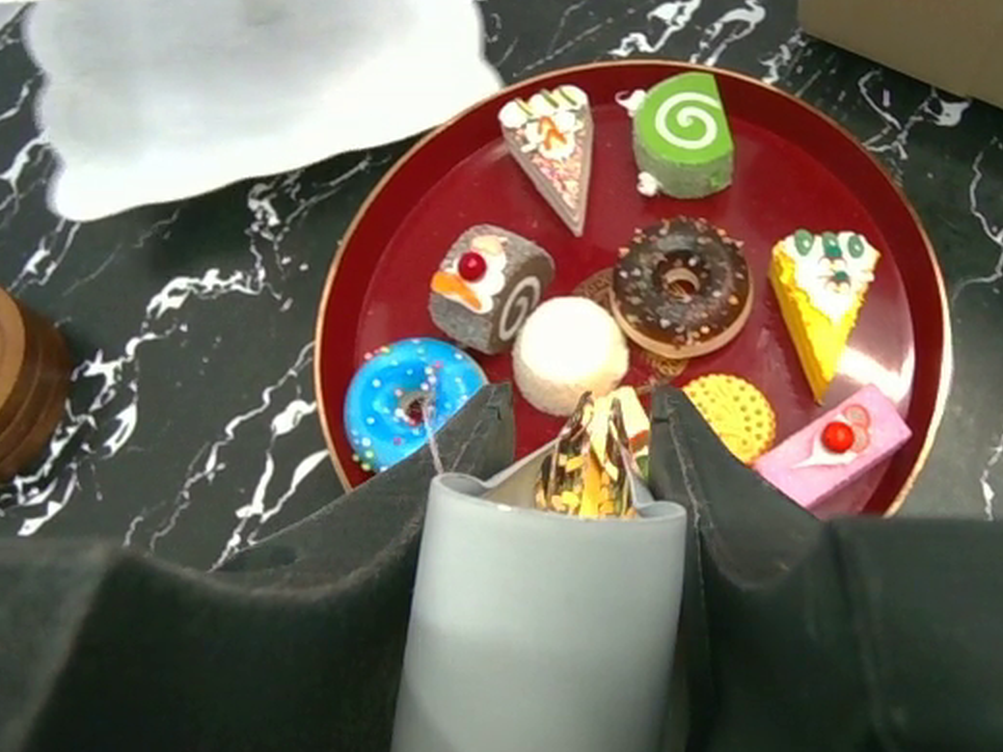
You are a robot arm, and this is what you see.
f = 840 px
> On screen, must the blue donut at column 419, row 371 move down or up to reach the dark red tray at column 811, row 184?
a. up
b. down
a
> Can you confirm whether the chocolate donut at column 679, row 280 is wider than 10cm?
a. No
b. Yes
a
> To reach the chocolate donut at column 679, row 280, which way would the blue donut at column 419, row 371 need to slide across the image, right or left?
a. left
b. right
b
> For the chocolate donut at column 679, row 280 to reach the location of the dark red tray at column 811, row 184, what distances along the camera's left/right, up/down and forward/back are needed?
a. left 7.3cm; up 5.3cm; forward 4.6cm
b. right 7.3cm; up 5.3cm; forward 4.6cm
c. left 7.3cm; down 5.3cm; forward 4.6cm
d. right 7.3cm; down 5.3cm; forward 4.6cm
b
